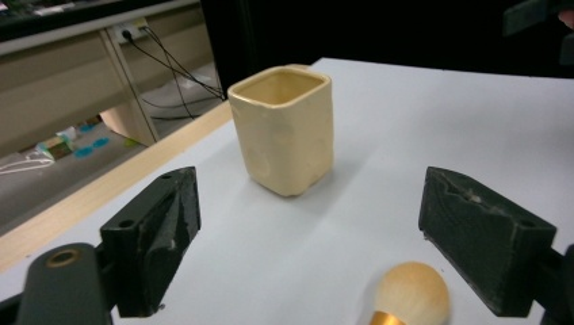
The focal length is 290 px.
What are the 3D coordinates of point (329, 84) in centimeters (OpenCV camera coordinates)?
(4.0, -7.4, 27.9)

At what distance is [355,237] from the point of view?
268mm

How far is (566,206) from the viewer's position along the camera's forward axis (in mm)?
269

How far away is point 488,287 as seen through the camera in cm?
6.7

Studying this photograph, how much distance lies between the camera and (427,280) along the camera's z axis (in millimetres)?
198

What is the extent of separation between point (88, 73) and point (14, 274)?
1314 millimetres

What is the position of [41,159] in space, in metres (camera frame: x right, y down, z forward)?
(-1.503, -0.021, 1.782)

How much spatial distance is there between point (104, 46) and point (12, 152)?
0.584 m

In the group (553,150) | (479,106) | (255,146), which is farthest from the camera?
(479,106)

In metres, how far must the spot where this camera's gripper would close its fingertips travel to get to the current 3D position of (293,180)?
0.183

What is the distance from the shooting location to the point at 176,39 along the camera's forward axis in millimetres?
1577

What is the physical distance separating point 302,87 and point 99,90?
4.649 feet

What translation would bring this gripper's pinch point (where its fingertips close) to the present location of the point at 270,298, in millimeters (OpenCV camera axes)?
(-23, 100, 117)

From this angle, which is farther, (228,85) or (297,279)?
(228,85)

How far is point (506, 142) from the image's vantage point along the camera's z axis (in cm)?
35.3

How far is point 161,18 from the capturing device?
1473 mm

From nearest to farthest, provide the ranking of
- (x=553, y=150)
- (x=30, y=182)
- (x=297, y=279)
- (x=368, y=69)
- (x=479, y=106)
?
1. (x=297, y=279)
2. (x=553, y=150)
3. (x=479, y=106)
4. (x=368, y=69)
5. (x=30, y=182)

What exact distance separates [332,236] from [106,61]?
149.4 centimetres

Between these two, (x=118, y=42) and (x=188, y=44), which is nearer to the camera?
(x=118, y=42)

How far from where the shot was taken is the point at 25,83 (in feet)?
3.793

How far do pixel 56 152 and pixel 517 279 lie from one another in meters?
2.221

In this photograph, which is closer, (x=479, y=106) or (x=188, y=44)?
(x=479, y=106)

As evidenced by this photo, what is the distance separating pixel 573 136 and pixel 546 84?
0.155m

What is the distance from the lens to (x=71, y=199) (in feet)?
1.281

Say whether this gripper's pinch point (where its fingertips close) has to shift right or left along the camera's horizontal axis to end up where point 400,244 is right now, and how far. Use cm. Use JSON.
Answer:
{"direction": "right", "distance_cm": 8.9}

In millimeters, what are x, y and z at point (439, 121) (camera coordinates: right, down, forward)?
(212, -58, 408)

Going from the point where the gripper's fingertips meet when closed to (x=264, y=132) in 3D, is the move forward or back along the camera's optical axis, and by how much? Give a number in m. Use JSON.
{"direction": "forward", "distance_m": 0.155}
